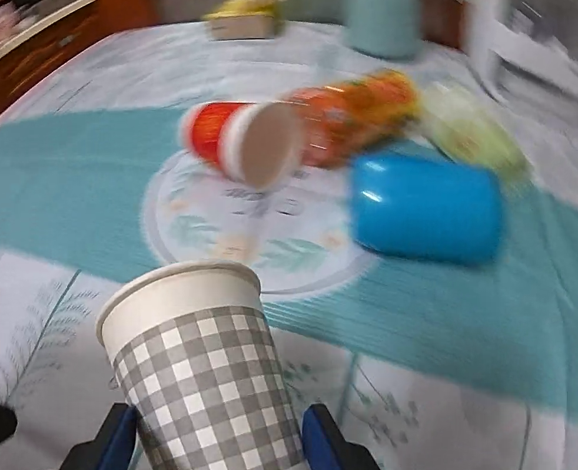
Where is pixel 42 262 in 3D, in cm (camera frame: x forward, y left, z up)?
(24.4, 19.8, -1.4)

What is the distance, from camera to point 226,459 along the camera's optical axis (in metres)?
0.088

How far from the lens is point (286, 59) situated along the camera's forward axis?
46.5cm

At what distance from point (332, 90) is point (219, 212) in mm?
137

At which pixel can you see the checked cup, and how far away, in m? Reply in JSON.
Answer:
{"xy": [206, 394], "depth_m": 0.094}

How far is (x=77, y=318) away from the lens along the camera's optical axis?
0.211m

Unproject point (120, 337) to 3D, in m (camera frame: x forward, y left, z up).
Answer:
(0.104, 0.054, -0.032)

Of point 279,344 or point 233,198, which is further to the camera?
point 233,198

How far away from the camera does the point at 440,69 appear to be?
1.541 ft

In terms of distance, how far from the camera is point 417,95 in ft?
0.996

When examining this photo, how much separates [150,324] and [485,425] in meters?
0.193

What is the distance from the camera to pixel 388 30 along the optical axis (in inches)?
17.19

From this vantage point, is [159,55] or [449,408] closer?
[449,408]

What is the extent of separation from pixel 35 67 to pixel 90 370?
153.1cm

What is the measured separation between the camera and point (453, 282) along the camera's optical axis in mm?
232

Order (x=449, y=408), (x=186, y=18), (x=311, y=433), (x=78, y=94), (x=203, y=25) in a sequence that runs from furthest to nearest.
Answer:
(x=186, y=18) > (x=203, y=25) > (x=78, y=94) > (x=449, y=408) > (x=311, y=433)

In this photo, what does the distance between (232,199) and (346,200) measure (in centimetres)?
8.8

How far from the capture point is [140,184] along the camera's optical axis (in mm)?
296
